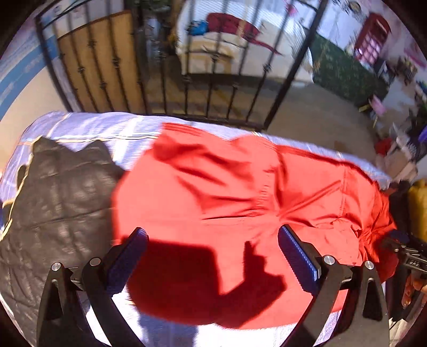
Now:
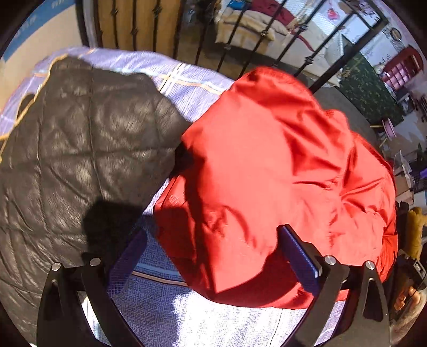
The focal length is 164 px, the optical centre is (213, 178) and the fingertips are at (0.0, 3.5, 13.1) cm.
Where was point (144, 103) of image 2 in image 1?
[91, 177]
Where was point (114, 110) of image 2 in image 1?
[73, 186]
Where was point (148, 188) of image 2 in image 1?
[104, 237]
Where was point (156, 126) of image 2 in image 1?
[100, 193]
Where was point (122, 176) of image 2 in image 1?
[86, 231]
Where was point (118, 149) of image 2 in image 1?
[79, 214]
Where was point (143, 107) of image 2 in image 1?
[90, 180]
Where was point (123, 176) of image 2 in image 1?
[86, 231]
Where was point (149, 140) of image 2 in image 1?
[97, 204]
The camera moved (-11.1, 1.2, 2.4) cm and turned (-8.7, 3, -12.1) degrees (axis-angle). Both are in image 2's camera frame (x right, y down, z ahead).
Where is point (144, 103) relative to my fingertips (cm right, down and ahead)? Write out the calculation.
In image 1: (91, 177)
Lens distortion: too large to triangulate
Depth ≈ 15.6 cm
Right of the camera ≈ -7.7 cm
Down from the camera ≈ -8.3 cm
From the fingertips = (right, down, depth) − fingertips = (-7.7, -8.3, 15.6) − (0.0, 3.5, 13.1) = (-7.7, -11.8, 2.5) cm
Would closing now pinch that exact spot? no
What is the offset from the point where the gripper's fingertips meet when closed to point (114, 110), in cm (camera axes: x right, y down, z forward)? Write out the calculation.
In image 1: (73, 186)
Lens distortion: too large to triangulate
Depth ≈ 14.1 cm
Right of the camera ≈ -10.7 cm
Down from the camera ≈ -7.3 cm
From the fingertips = (right, down, depth) − fingertips = (-10.7, -7.3, 14.1) − (0.0, 3.5, 13.1) = (-10.7, -10.8, 1.0) cm
Would closing now pinch that exact spot? no
